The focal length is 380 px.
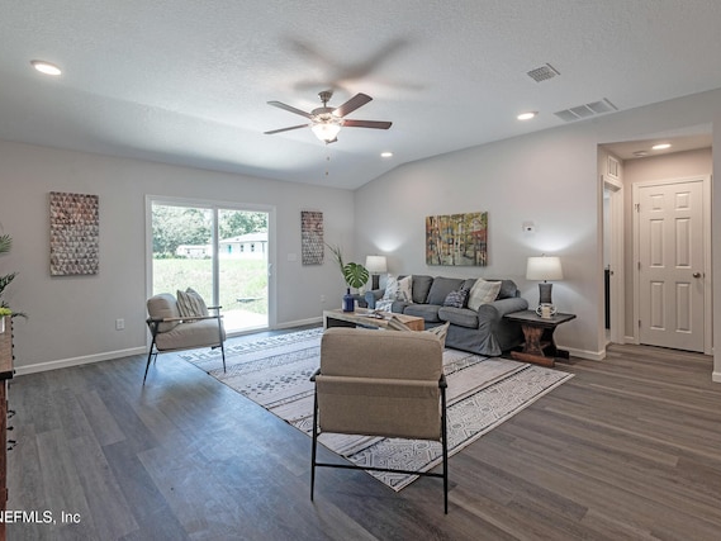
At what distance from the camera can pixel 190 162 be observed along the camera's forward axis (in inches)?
198

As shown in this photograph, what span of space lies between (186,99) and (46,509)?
3251mm

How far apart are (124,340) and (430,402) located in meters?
4.28

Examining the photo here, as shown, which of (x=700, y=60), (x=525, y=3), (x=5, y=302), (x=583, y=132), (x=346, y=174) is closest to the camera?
(x=525, y=3)

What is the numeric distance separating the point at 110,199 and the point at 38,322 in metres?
1.58

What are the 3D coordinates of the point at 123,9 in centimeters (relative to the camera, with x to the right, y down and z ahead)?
(-140, -155, 218)

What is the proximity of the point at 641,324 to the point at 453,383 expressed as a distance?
3217mm

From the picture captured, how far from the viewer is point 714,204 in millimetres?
3724

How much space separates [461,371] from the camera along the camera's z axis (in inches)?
158

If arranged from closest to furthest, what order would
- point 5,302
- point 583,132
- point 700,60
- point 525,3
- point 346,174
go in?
point 525,3 < point 700,60 < point 5,302 < point 583,132 < point 346,174

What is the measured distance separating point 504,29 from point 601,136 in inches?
99.7

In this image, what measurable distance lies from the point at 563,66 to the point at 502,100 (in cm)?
72

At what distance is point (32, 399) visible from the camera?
3.22 m

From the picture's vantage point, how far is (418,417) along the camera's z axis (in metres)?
1.93

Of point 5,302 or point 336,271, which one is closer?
point 5,302

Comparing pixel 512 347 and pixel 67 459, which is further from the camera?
pixel 512 347

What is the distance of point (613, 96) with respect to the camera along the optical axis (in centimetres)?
372

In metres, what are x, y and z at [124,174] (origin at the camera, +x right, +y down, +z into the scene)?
(-2.93, -1.20, 4.57)

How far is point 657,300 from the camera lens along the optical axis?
4997mm

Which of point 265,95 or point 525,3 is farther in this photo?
point 265,95

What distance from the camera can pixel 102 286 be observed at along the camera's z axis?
4419 mm

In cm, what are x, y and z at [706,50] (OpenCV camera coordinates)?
(259, -165, 290)

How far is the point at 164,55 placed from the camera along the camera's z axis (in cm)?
269
